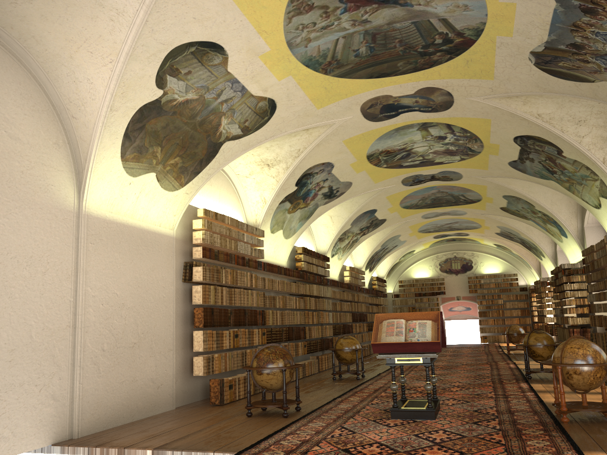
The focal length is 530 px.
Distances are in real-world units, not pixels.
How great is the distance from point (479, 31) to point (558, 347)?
6116 millimetres

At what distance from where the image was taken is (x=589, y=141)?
44.8ft

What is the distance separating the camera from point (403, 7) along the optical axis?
963cm

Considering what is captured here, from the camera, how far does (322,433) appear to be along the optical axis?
867 centimetres

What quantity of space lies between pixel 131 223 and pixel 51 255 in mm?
2271

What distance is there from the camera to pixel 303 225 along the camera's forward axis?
20135 millimetres

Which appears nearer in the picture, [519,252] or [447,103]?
[447,103]

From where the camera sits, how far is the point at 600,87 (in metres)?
10.5

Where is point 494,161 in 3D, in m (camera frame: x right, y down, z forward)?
(6.60, -2.65, 18.21)

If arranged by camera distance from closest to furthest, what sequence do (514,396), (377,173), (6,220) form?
(6,220), (514,396), (377,173)

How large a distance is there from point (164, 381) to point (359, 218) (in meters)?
14.5

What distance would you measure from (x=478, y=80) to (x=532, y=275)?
29065 mm

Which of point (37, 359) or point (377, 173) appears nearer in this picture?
point (37, 359)

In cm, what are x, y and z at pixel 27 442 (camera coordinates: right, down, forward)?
(-436, 324, 830)

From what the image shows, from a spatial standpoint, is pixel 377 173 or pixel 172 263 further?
pixel 377 173

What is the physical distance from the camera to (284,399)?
412 inches

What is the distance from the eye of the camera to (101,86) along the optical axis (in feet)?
29.9

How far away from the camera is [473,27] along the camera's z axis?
33.0 ft

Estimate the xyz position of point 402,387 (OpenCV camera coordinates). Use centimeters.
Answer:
(204, 310, 1088)

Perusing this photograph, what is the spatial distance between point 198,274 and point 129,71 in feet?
17.7

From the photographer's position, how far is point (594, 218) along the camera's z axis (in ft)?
67.7

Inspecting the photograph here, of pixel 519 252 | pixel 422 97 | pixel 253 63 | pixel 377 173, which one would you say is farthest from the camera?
pixel 519 252

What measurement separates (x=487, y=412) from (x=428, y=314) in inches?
86.9
